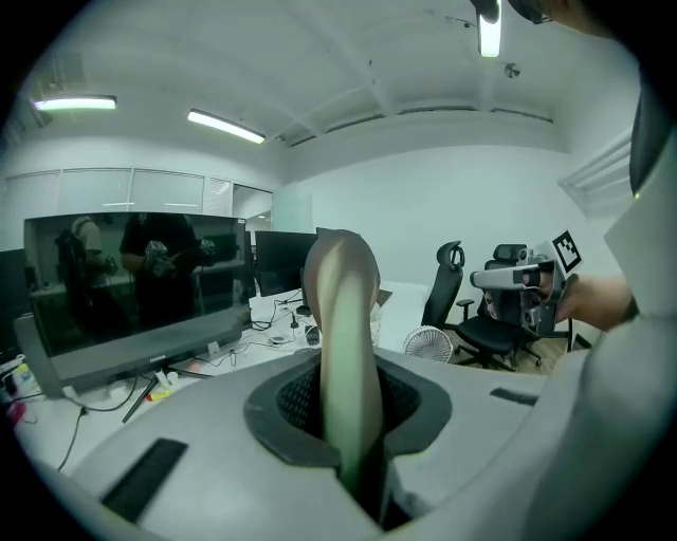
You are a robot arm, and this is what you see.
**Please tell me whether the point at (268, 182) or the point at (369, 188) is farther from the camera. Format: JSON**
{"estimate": "point at (268, 182)"}

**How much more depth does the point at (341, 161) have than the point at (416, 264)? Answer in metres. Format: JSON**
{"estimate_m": 0.52}

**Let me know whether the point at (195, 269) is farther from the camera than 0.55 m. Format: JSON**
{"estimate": false}

